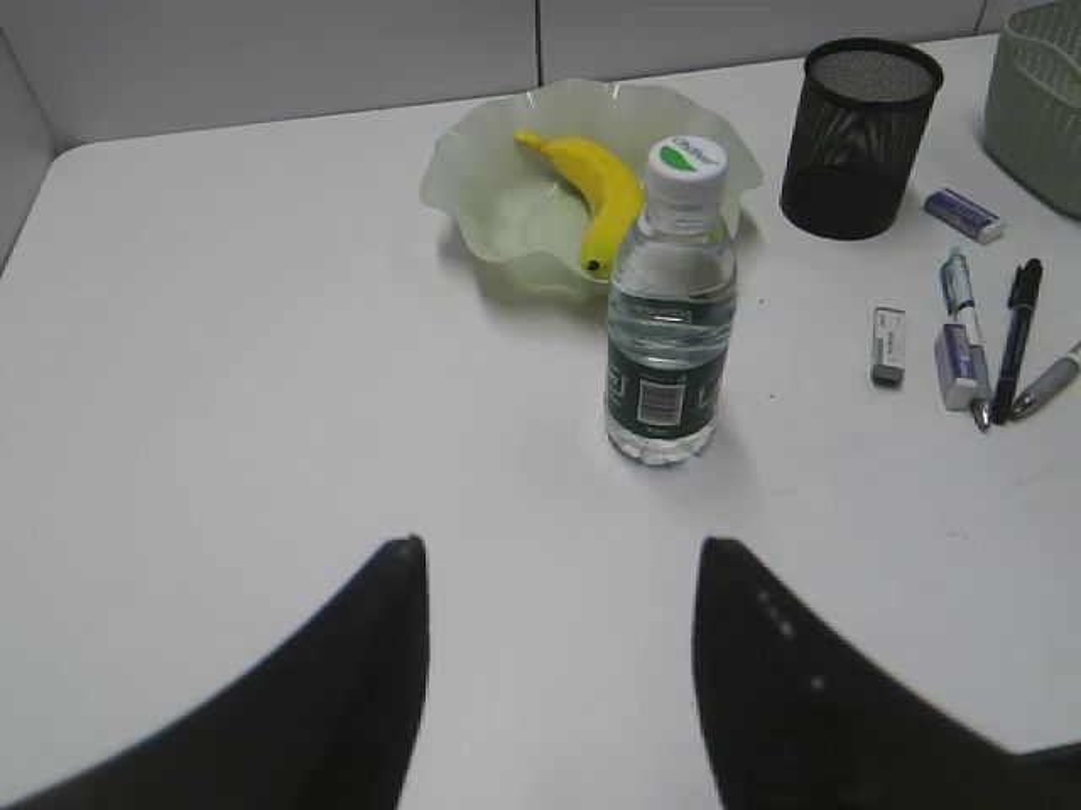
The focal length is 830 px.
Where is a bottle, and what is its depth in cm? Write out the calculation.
Pixel: (671, 304)
Opposite edges: (611, 295), (735, 307)
Span in pixels = sqrt((735 - 611)^2 + (307 - 295)^2) = 125 px
Real span: about 5.5 cm
Depth = focal length * real span / span in pixels = 830 * 5.5 / 125 = 36.5 cm
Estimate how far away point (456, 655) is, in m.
0.37
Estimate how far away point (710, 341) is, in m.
0.37
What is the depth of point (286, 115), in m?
0.69
